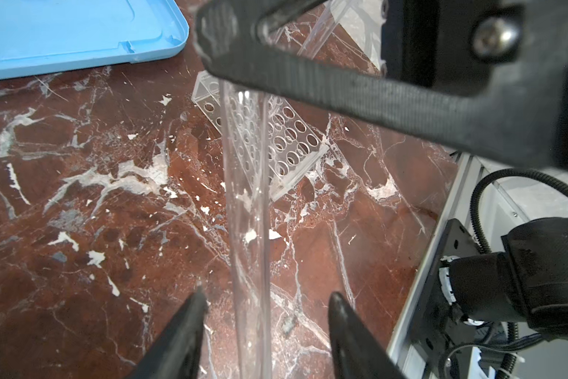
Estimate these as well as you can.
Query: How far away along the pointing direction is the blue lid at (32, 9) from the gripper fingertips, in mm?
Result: About 194 millimeters
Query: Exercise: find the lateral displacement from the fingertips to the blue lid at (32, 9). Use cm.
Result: 20.3 centimeters left
